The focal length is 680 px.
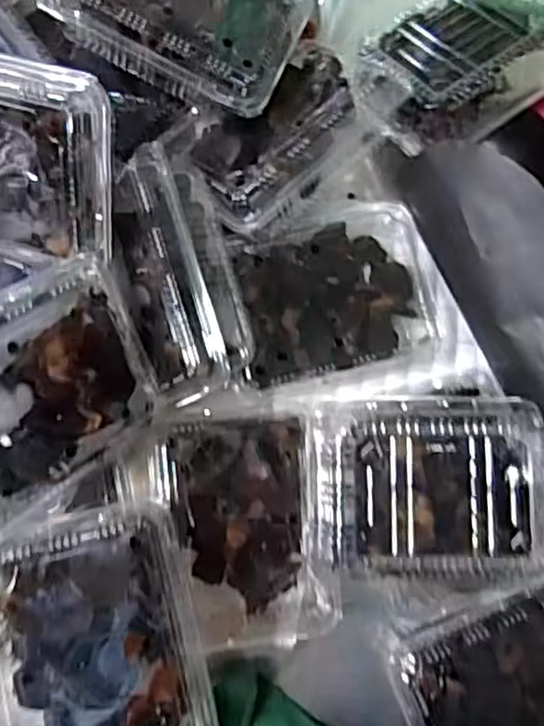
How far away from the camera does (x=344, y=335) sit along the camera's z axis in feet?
1.777

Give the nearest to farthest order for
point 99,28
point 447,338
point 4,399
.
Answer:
point 4,399 < point 99,28 < point 447,338

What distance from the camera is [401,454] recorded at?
1.512ft

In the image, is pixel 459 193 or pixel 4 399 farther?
pixel 459 193

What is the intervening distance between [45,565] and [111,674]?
3.26 inches

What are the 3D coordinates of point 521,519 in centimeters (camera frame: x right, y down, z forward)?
(16.8, 10.5, 46.2)

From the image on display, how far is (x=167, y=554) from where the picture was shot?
1.492 ft

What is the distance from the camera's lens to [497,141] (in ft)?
1.904

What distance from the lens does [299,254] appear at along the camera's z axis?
0.549 metres

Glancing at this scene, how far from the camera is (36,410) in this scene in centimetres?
43.4

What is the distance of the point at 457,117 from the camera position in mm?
540

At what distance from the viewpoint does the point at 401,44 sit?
544 mm

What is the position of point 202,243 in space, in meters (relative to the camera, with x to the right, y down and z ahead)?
(-0.052, -0.090, 0.506)

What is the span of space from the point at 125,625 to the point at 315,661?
0.183 metres

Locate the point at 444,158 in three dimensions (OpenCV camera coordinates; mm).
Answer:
(128, -152, 505)

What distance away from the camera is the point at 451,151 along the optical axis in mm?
501

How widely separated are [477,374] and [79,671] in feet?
1.216

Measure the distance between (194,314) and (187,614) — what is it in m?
0.202

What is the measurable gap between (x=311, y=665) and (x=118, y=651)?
179 mm

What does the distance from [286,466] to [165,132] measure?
28.6 centimetres

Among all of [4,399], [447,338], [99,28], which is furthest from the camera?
[447,338]

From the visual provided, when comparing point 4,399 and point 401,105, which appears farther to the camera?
point 401,105
